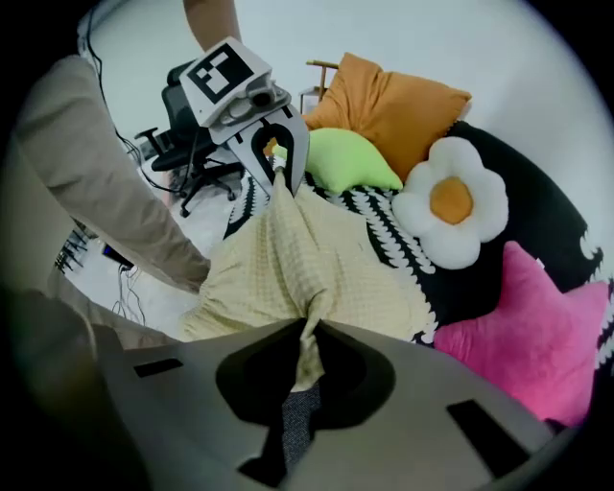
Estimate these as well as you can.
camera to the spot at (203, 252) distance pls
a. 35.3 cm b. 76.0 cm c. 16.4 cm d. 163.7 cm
b. 76.0 cm
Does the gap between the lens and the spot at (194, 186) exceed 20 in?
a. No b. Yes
b. Yes
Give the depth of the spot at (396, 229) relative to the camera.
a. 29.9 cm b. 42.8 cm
a. 29.9 cm
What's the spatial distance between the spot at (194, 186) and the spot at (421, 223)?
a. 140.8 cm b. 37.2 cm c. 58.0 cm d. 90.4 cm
a. 140.8 cm
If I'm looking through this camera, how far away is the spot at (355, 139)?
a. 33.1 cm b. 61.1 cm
a. 33.1 cm
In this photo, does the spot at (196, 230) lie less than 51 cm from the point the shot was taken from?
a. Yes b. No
b. No
